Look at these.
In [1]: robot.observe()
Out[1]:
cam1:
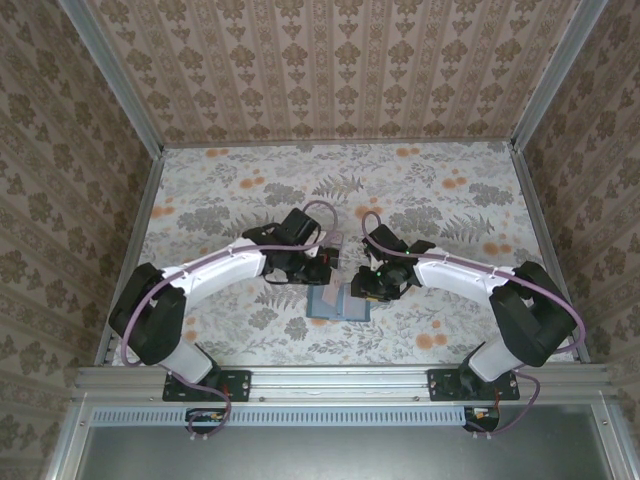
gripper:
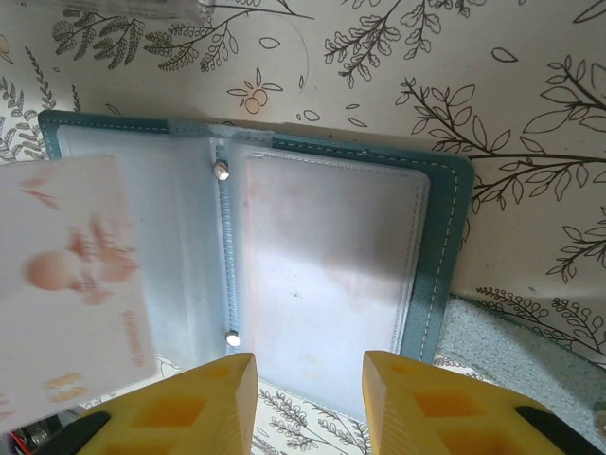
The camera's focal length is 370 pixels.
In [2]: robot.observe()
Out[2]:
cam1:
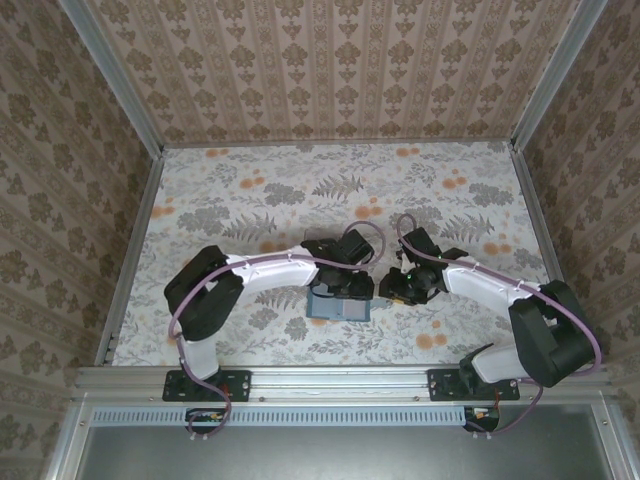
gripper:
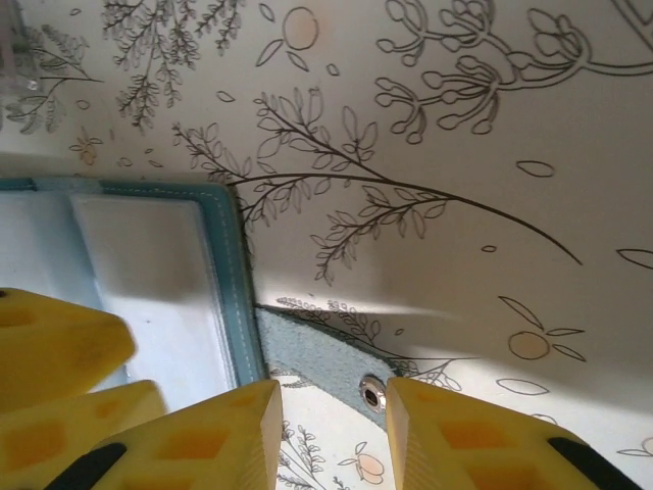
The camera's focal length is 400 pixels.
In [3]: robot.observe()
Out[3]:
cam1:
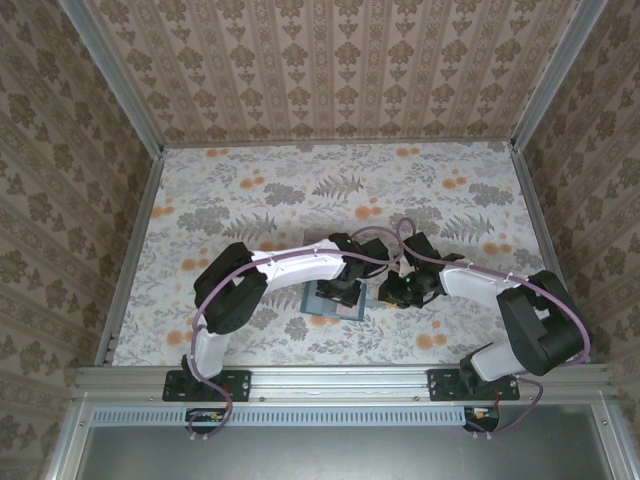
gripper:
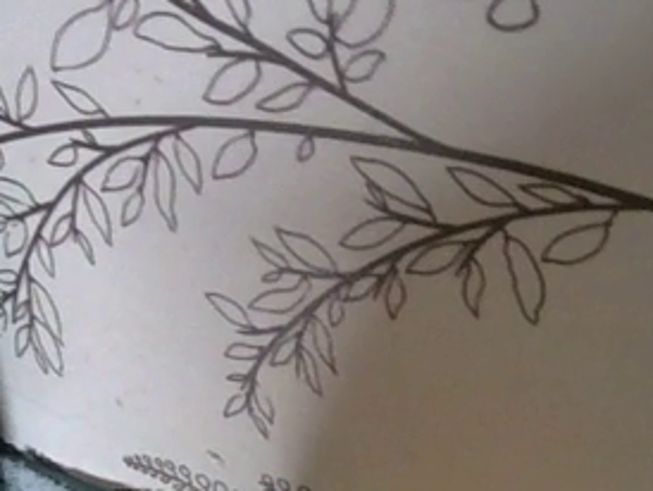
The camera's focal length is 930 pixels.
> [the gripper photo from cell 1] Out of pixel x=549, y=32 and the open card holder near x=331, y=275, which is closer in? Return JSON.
{"estimate": "pixel x=549, y=32"}
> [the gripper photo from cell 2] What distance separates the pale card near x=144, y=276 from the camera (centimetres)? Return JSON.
{"estimate_cm": 13.7}
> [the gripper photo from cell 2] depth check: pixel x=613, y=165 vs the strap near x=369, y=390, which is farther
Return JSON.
{"estimate": "strap near x=369, y=390"}
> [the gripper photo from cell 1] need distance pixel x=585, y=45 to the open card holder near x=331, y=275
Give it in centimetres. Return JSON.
{"estimate_cm": 8.2}
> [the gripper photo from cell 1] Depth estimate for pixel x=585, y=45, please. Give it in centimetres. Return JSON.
{"estimate_cm": 7.5}
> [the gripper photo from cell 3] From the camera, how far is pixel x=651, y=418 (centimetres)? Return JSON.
{"estimate_cm": 7.1}
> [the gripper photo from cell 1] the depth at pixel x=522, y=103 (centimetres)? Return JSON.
{"estimate_cm": 8.4}
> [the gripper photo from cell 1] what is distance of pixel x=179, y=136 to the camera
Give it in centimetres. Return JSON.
{"estimate_cm": 12.3}
